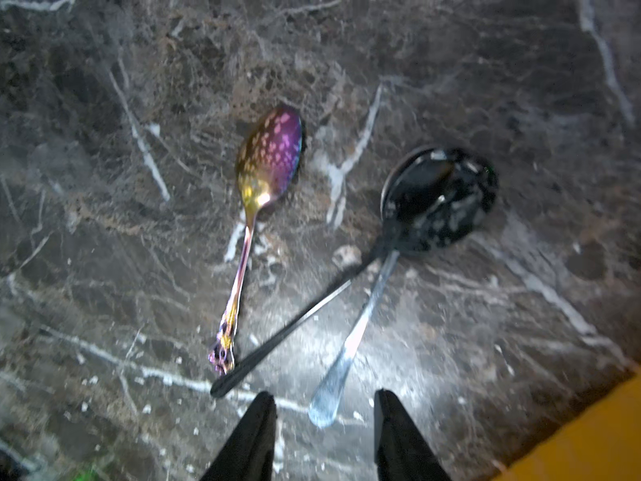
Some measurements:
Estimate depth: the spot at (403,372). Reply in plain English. The estimated depth of the spot at (403,372) from the camera is 154 millimetres.
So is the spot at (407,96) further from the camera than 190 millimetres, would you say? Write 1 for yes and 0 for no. 0
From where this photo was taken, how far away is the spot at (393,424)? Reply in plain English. The distance from the camera to the spot at (393,424) comes out to 73 millimetres.
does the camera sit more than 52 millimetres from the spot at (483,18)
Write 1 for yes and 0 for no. 1
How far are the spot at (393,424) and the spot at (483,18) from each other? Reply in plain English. Measured point to point, the spot at (393,424) and the spot at (483,18) are 158 millimetres apart.
